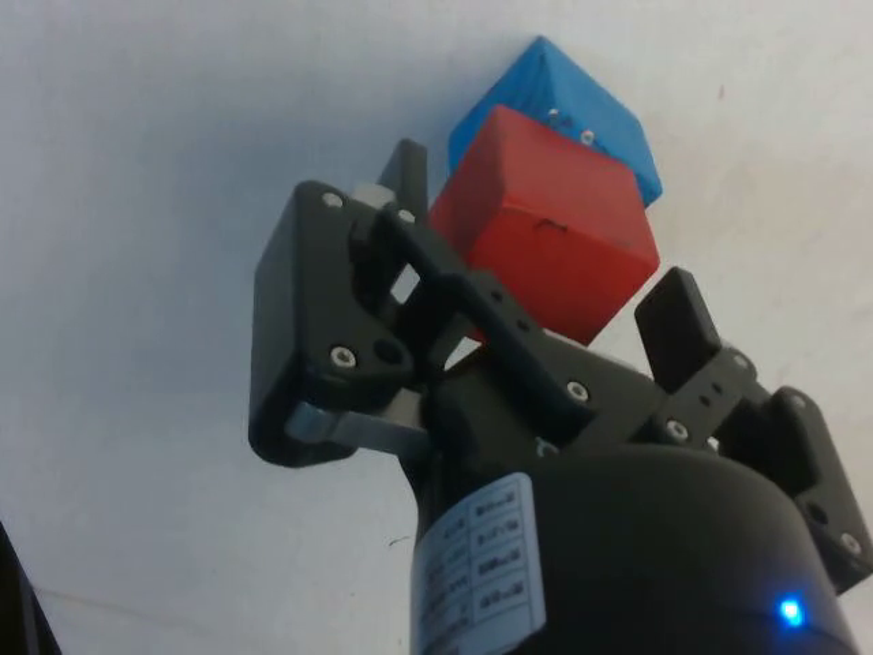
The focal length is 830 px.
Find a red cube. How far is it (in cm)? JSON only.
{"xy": [540, 210], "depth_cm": 21.3}
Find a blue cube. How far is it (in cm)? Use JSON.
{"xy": [543, 85], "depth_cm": 25.9}
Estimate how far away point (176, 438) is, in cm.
42.8
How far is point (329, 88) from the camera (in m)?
0.293
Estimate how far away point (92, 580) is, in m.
0.523
